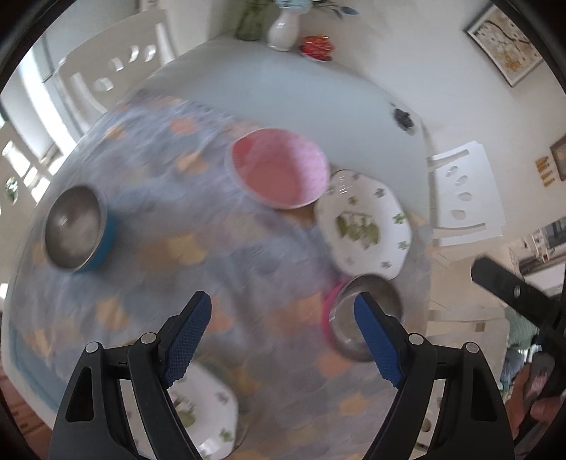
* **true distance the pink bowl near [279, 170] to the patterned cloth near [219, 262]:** 17 cm.
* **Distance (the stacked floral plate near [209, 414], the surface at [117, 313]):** 17 cm.
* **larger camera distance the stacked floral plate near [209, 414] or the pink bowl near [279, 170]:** The pink bowl.
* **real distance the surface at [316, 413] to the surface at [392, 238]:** 31 cm.
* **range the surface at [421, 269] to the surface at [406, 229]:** 10 cm.
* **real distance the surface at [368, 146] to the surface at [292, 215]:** 28 cm.
